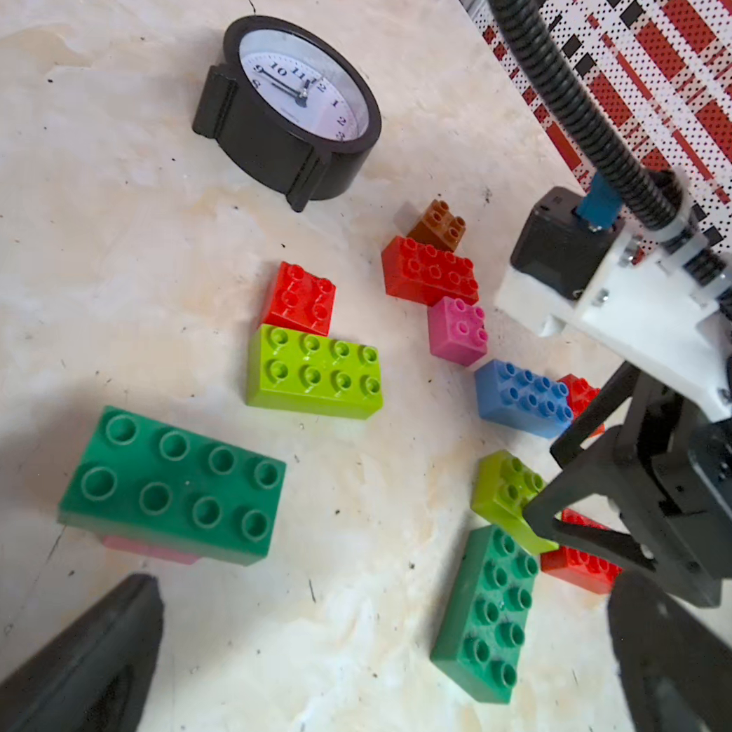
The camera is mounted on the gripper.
Question: Estimate the sideways and vertical offset of the black round clock from the gripper's line of sight.
Answer: left by 5.0 centimetres; up by 5.3 centimetres

Question: the dark green block at x=172, y=487 or the pink brick at x=456, y=329 closer to fingers
Answer: the dark green block

Question: How big is the gap between the gripper tips and the red block at x=428, y=274?
Answer: about 22.2 centimetres

Question: What distance is the black round clock from the camera at?
Answer: about 26.7 centimetres

